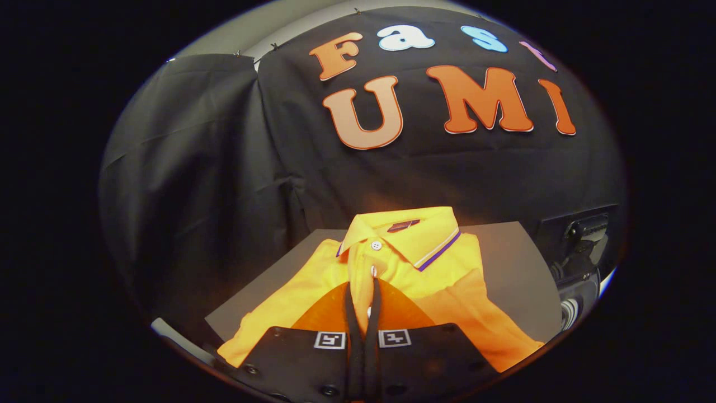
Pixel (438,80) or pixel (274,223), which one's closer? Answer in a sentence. Weighing pixel (274,223) against pixel (438,80) for camera distance, the nearer is pixel (438,80).
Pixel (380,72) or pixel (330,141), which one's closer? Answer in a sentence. Weighing pixel (330,141) against pixel (380,72) for camera distance, the nearer is pixel (380,72).
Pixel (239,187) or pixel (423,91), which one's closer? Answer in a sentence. Weighing pixel (423,91) against pixel (239,187) for camera distance, the nearer is pixel (423,91).
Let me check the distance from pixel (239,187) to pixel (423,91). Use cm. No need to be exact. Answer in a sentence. Going straight from pixel (239,187) to pixel (423,91) covers 78 cm.
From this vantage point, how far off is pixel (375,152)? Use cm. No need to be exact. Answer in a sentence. From the viewpoint of this photo, pixel (375,152) is 65 cm away.
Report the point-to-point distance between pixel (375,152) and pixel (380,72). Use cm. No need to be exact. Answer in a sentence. Pixel (375,152) and pixel (380,72) are 38 cm apart.
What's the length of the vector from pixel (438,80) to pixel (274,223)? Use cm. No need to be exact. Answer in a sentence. The actual distance between pixel (438,80) and pixel (274,223) is close to 90 cm.
